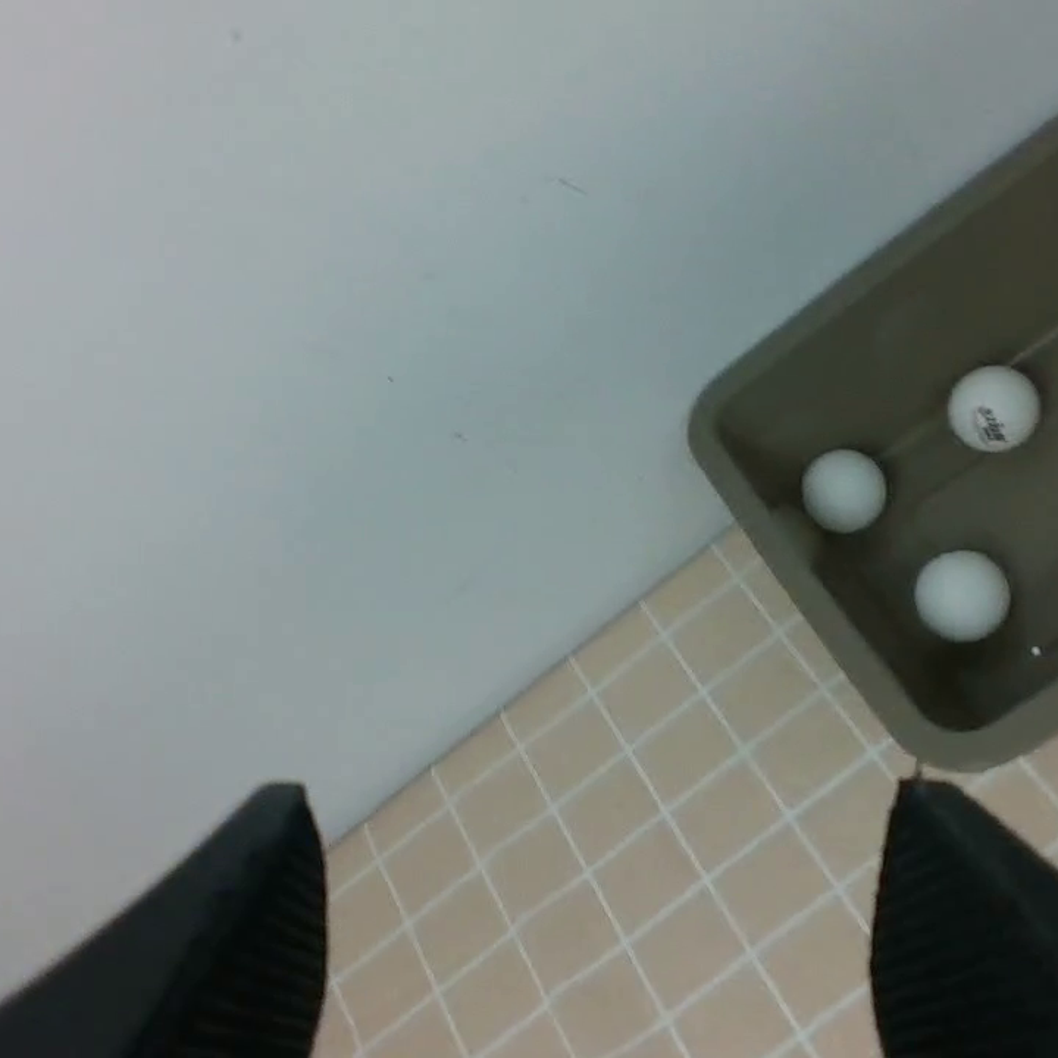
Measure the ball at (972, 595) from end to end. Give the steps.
True size ≈ 3.9 cm
Edge pixels: (914, 595), (1008, 595)
Size in pixels = 1008 - 914 = 94 px
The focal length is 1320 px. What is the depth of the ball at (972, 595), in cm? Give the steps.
Distance = focal length * true size / size in pixels = 1320 * 3.9 / 94 = 54.8 cm
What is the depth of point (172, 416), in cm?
50.7
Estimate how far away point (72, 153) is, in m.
0.43
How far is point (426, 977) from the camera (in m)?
0.66
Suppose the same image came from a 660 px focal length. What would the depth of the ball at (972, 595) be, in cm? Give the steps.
Distance = focal length * true size / size in pixels = 660 * 3.9 / 94 = 27.4 cm
